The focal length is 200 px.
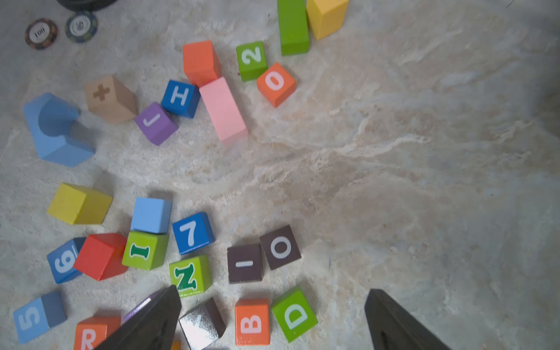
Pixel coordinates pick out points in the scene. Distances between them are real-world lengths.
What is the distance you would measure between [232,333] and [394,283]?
157 mm

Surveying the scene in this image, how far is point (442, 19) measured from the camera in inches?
8.57

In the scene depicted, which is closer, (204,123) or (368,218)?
(368,218)

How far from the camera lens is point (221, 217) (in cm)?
20.2

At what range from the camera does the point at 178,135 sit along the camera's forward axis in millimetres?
220

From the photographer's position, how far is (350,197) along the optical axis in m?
0.196

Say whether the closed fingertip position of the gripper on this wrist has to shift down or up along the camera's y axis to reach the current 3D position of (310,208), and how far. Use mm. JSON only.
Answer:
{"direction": "up", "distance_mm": 29}

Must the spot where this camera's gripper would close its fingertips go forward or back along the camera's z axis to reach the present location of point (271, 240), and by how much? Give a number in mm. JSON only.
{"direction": "forward", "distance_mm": 85}

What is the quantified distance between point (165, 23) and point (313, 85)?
20.2 centimetres

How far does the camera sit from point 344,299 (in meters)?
0.182

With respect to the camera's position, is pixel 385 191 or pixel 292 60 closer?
pixel 385 191

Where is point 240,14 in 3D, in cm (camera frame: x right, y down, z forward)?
(-3.7, -19.5, 23.9)

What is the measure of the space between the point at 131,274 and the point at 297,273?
167 millimetres

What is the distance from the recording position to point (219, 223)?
0.201 metres

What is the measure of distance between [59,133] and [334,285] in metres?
0.331

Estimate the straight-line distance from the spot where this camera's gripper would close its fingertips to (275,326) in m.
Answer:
0.113

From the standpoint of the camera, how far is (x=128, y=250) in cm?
18.3

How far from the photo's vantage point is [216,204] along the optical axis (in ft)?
0.673

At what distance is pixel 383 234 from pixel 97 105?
308 mm

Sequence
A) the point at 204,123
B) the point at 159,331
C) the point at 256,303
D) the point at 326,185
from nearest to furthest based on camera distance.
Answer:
the point at 159,331 → the point at 256,303 → the point at 326,185 → the point at 204,123

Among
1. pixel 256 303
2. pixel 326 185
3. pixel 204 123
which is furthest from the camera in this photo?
pixel 204 123

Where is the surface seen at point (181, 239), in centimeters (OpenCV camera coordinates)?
(-8.5, 4.7, 18.5)

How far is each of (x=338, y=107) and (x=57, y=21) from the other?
1.244ft

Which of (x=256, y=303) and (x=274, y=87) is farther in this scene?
(x=274, y=87)

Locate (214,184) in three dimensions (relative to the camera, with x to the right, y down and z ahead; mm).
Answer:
(-60, -1, 209)

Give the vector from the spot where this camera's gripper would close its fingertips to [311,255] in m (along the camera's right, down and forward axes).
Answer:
(0.038, 0.012, 0.095)

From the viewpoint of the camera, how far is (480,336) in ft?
0.558
